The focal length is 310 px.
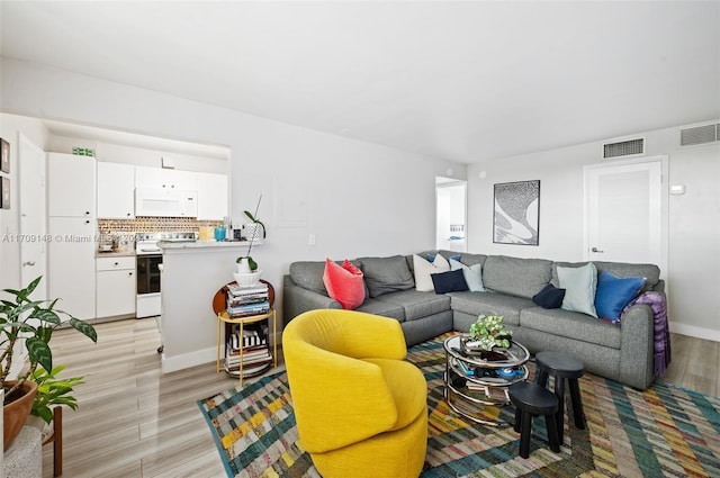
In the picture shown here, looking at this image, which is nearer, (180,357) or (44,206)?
(180,357)

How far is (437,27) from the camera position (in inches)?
73.3

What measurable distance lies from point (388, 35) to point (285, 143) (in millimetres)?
1906

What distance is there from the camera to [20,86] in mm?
2232

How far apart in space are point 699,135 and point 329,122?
4.24m

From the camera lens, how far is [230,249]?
10.3 ft

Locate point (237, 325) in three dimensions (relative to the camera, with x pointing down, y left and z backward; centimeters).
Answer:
(84, 119, -302)

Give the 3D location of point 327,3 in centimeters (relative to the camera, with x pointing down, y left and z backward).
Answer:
(-127, 17, -167)

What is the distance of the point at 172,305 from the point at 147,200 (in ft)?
8.85

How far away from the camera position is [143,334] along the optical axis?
3805 millimetres

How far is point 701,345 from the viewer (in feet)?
11.1

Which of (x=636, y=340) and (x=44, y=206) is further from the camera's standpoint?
(x=44, y=206)

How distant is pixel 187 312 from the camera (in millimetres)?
2926

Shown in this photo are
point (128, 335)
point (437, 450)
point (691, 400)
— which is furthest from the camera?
point (128, 335)

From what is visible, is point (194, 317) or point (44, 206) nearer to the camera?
point (194, 317)

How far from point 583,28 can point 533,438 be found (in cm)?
251

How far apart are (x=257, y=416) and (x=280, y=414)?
158mm

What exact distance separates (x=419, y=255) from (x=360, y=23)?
3161 millimetres

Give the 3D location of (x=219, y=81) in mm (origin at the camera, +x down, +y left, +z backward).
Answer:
(-1295, 1152, -2549)

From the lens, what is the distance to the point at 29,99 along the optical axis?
7.43 feet

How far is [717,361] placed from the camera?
9.81 ft

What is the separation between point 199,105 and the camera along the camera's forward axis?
9.75 ft

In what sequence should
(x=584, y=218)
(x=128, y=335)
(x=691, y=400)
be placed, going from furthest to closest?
(x=584, y=218) > (x=128, y=335) > (x=691, y=400)
